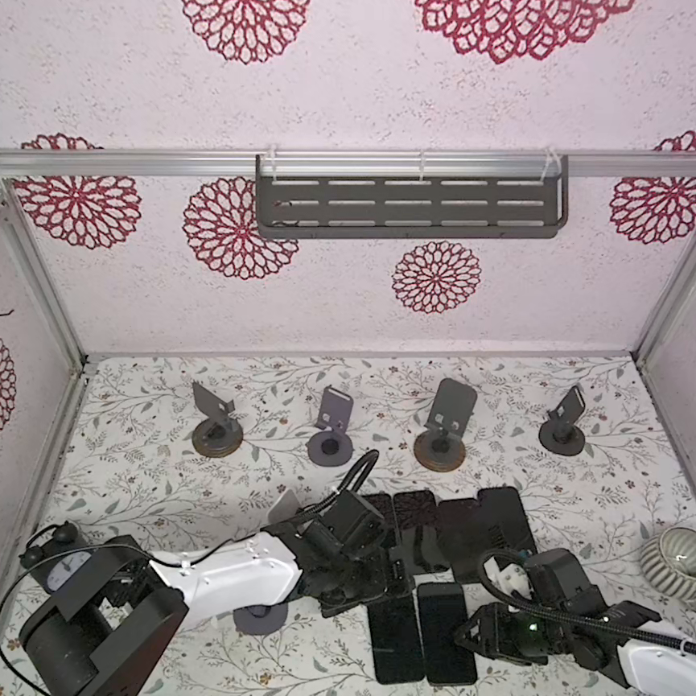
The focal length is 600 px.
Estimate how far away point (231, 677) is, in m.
0.838
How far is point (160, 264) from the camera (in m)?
1.111
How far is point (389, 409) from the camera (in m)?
1.151
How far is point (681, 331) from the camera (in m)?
1.177
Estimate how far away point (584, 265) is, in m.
1.129
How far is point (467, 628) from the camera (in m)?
0.829
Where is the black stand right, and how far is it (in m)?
(560, 434), 1.072 m
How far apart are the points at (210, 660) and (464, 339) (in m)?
0.799
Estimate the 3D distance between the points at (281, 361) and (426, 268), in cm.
34.6
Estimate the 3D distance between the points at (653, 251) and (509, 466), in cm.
48.2
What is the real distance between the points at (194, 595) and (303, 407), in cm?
68.6
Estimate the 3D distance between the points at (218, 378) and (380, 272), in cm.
38.4
